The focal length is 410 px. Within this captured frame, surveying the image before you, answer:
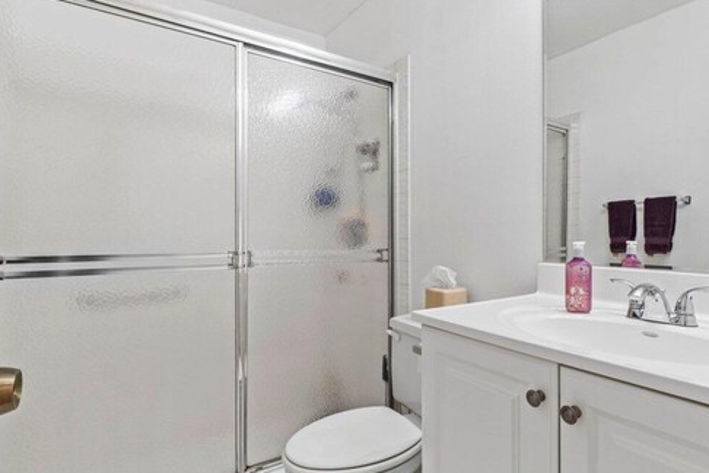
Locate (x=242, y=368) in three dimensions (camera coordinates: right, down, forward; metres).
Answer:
(-0.43, 0.52, 1.66)

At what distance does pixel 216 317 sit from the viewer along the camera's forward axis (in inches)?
63.5

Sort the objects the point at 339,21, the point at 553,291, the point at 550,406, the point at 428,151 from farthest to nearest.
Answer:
the point at 339,21
the point at 428,151
the point at 553,291
the point at 550,406

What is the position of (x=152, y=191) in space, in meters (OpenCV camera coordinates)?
(-0.70, -0.15, 1.50)

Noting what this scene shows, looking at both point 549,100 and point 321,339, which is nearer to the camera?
point 549,100

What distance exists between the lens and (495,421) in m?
0.82

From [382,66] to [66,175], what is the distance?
144cm

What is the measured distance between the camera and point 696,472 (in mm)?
523

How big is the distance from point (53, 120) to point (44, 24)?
0.29 m

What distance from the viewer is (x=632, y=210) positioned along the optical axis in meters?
1.08

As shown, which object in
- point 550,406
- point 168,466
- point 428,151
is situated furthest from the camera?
point 428,151

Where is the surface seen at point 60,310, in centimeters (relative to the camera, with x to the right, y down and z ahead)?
(-92, 23, 138)

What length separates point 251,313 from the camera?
1.68 metres

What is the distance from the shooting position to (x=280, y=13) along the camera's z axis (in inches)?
94.4

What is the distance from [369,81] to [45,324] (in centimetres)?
159

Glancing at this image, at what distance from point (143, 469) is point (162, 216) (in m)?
0.88

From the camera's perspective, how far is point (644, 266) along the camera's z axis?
1052 millimetres

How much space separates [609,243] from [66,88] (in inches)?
68.8

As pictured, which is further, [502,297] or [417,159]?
[417,159]

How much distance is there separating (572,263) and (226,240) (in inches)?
48.3

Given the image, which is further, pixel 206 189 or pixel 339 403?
pixel 339 403

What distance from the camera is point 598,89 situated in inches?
46.3

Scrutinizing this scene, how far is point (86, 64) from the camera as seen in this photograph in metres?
1.42
